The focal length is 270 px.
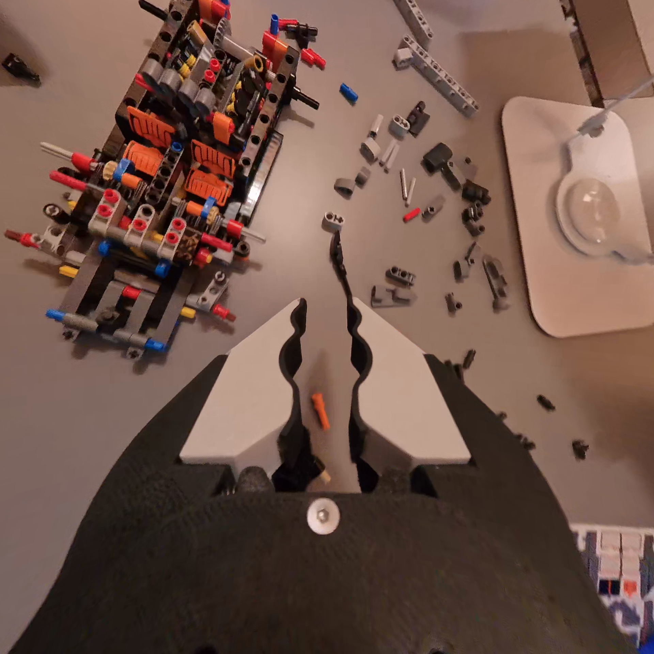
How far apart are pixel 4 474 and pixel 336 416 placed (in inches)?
7.21

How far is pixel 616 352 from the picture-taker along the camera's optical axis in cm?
26.4

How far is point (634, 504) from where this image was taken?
25.1 cm

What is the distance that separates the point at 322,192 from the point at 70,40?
17.8 cm

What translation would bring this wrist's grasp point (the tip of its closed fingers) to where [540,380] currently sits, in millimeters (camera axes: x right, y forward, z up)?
(185, 86, -61)

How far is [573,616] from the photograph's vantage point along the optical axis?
40 mm

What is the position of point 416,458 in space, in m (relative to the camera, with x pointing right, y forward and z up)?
(0.021, 0.063, -0.030)

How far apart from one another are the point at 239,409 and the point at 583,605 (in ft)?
0.242

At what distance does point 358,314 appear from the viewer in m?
0.117

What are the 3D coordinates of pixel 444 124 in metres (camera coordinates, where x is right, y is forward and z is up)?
(0.102, 0.238, 0.176)

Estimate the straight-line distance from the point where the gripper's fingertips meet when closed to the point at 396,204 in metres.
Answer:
0.120

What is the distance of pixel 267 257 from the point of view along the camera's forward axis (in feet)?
0.624

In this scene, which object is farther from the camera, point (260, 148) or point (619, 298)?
point (619, 298)

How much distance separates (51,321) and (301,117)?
0.698ft

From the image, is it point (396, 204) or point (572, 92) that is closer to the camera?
point (396, 204)

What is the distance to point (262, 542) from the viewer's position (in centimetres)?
4.6

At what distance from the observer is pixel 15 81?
0.531 ft

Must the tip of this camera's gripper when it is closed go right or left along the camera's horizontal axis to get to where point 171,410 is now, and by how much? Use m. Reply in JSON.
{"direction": "left", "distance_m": 0.042}

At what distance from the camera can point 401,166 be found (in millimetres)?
224

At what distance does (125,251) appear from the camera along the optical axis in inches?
5.85

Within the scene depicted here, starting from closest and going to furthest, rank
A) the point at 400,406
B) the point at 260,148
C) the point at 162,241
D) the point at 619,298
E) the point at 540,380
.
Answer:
the point at 400,406 → the point at 162,241 → the point at 260,148 → the point at 540,380 → the point at 619,298

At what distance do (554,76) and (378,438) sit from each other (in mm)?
412

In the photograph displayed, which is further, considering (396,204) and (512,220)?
(512,220)

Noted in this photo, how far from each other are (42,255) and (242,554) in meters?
0.202

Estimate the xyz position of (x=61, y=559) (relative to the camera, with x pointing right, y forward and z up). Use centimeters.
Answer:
(-14.2, 14.7, -12.5)

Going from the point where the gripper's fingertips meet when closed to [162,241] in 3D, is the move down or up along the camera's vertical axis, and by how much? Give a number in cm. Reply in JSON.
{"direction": "up", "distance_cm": 3.0}

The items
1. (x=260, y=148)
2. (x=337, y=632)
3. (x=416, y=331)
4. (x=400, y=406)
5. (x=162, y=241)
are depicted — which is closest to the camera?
(x=337, y=632)
